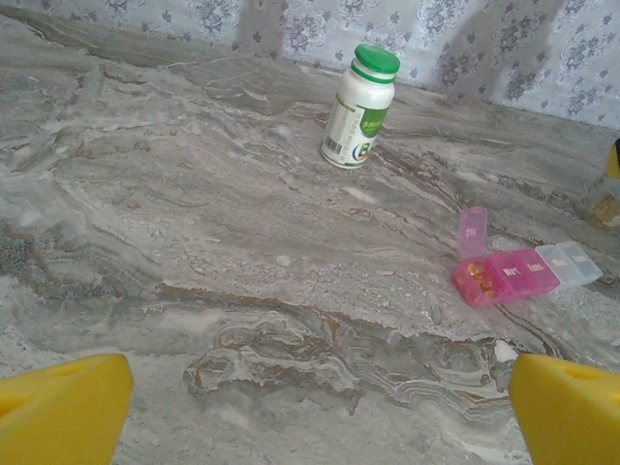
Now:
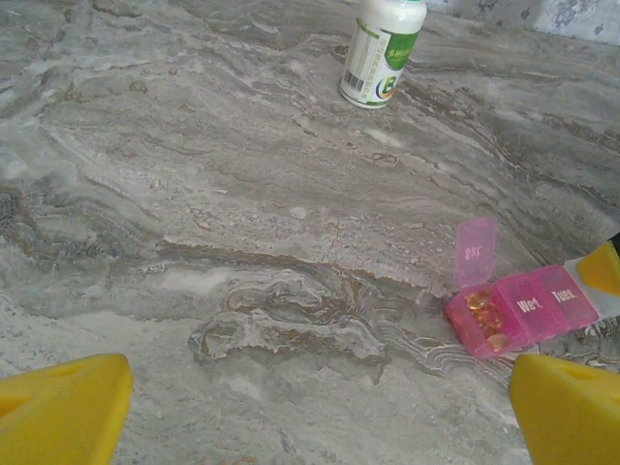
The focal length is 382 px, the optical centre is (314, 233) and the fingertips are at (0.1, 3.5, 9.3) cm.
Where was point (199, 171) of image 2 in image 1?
[195, 222]
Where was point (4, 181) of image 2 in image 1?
[19, 228]
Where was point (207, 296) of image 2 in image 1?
[201, 334]
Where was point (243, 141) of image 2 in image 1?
[235, 196]
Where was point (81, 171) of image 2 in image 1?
[89, 220]
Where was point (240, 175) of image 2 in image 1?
[232, 226]
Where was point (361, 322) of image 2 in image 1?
[339, 358]
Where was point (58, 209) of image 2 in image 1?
[68, 254]
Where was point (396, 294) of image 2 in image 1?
[370, 334]
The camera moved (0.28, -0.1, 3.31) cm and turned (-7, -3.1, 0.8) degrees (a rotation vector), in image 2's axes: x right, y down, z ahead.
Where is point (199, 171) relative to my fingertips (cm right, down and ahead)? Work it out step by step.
Match in image 1: (195, 222)
Lens distortion: small
Corrected for the turn = (195, 222) rotated by (7, 3.1, -0.8) degrees = (216, 177)
Disparity in x = 216 - 199 = 17 px
Pixels from centre = 216 - 314 = -98 px
Depth = (focal length × move right - pixels from centre × move ahead) / disparity = (382 × 0.28 - (-98) × 3.31) / 17 = (106.96 - (-324.38)) / 17 = 431.34 / 17 = 25.4 cm
Right of the camera = (x - centre x) × depth / focal length = (199 - 314) × 25.4 / 382 = -7.6 cm
Down from the camera = (y - centre y) × depth / focal length = (171 - 233) × 25.4 / 382 = -4.1 cm
Offset = (right, down, depth) - fingertips = (-7.6, -4.1, 25.4) - (0.1, 3.5, 9.3) = (-7.7, -7.6, 16.1) cm
Would the fingertips close on that exact spot? no
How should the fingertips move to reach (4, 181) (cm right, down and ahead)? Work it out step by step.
Match in image 1: (19, 228)
Lens distortion: small
Corrected for the turn = (19, 228) rotated by (7, 3.1, -0.8) degrees = (48, 186)
Disparity in x = 48 - 4 = 44 px
Pixels from centre = 48 - 314 = -266 px
Depth = (focal length × move right - pixels from centre × move ahead) / disparity = (382 × 0.28 - (-266) × 3.31) / 44 = (106.96 - (-880.46)) / 44 = 987.42 / 44 = 22.4 cm
Right of the camera ≈ -18.5 cm
Down from the camera ≈ -3.1 cm
Offset = (right, down, depth) - fingertips = (-18.5, -3.1, 22.4) - (0.1, 3.5, 9.3) = (-18.6, -6.6, 13.1) cm
Would the fingertips close on that exact spot? no
